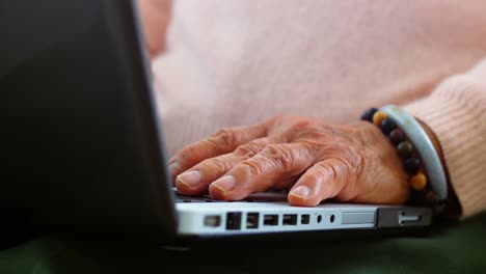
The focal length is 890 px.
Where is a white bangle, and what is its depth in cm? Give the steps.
Position in the image: (422, 149)
Edges: (395, 106), (447, 197)
Apparent size = sqrt((447 - 395)**2 + (197 - 106)**2) = 105 px
Physical size ~ 7.8 cm
Distance from the camera = focal length * physical size / apparent size = 890 * 7.8 / 105 = 66.1 cm
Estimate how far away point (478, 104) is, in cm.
68.4
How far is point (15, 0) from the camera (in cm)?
46.7
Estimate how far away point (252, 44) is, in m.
0.812
